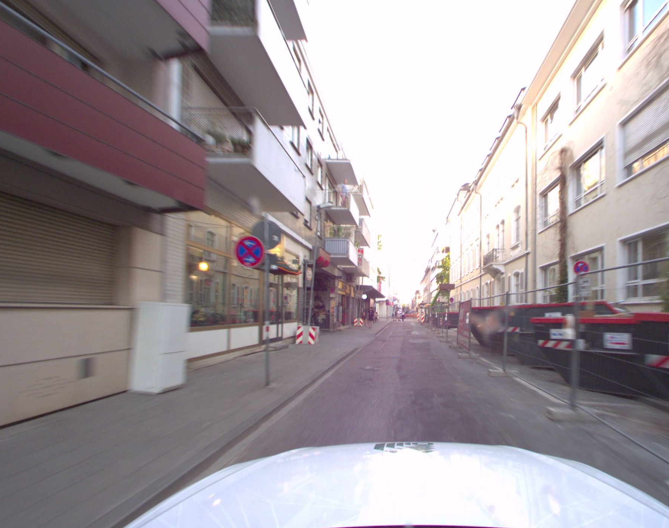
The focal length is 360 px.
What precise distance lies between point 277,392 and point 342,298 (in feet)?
70.7

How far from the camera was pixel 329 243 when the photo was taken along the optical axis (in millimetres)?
21748

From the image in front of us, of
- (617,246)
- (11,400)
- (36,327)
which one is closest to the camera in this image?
(11,400)

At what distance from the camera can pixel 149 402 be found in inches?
234

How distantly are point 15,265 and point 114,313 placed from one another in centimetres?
135

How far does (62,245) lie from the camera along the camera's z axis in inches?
234

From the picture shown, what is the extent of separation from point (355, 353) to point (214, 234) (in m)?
6.82

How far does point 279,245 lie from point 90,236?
113 inches

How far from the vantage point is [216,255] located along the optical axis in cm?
1009

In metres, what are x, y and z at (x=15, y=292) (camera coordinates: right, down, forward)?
(-3.85, 0.40, 5.29)

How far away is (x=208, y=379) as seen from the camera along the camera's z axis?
768 centimetres

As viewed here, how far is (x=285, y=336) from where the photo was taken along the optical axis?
1572 cm

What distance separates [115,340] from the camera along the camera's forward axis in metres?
6.37

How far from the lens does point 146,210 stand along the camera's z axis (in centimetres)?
722

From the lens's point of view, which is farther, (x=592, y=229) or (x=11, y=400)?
(x=592, y=229)

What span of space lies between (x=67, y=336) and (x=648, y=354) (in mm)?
7080

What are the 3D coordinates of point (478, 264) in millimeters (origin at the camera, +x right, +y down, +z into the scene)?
(13680, 60, 32535)

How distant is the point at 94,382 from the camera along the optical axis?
5867 mm

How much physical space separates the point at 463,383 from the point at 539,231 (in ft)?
47.3

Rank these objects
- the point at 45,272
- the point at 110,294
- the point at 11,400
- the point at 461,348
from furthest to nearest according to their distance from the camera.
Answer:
the point at 461,348
the point at 110,294
the point at 45,272
the point at 11,400

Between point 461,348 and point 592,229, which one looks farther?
point 461,348

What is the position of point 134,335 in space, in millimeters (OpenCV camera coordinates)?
(-3246, 1232, 6706)

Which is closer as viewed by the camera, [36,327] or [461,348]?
[36,327]
